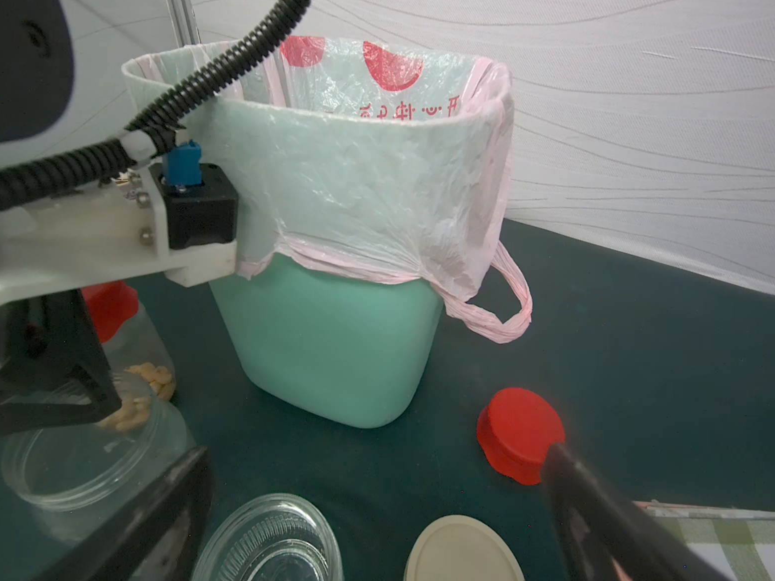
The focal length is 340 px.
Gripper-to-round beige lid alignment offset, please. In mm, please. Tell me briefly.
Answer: It needs 59 millimeters right and 179 millimeters down.
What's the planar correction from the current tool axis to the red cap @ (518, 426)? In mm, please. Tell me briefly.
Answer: You'd move 121 millimeters right and 150 millimeters down.
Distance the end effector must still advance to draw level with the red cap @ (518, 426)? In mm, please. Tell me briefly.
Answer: 142 millimeters.
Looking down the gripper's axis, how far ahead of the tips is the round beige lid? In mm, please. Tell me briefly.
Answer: Around 67 millimeters forward.
